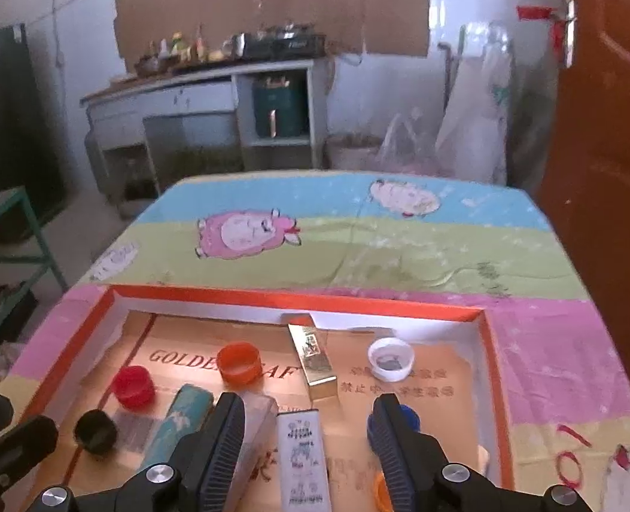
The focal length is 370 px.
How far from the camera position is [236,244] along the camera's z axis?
0.384 meters

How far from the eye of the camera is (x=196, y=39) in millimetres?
1768

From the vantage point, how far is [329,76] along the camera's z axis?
5.766ft

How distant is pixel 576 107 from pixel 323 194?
65.7 centimetres

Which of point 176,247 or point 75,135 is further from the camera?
point 75,135

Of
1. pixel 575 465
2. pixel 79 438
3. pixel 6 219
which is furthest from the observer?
pixel 6 219

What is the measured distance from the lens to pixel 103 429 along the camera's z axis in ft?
0.617

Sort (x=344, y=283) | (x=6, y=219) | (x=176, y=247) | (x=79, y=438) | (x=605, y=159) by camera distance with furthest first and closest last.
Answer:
(x=6, y=219) → (x=605, y=159) → (x=176, y=247) → (x=344, y=283) → (x=79, y=438)

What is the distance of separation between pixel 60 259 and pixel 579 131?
222.5 cm

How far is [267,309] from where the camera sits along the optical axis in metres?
0.267

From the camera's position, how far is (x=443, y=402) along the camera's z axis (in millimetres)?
205

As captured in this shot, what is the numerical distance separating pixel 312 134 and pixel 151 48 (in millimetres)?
1233

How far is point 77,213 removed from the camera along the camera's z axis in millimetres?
2115

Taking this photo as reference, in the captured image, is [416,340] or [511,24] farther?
[511,24]

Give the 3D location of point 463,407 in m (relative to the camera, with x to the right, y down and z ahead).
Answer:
(0.092, 0.091, 0.201)

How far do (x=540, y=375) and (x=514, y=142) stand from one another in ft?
4.436

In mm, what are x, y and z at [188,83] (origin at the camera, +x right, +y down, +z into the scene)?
(-553, -786, 1456)

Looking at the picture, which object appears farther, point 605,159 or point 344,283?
point 605,159

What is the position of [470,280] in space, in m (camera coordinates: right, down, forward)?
(0.141, 0.020, 0.315)

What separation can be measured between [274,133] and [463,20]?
1.170 metres

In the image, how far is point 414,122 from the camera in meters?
1.221

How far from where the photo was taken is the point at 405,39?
163.4 centimetres

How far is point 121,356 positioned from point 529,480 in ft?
0.990
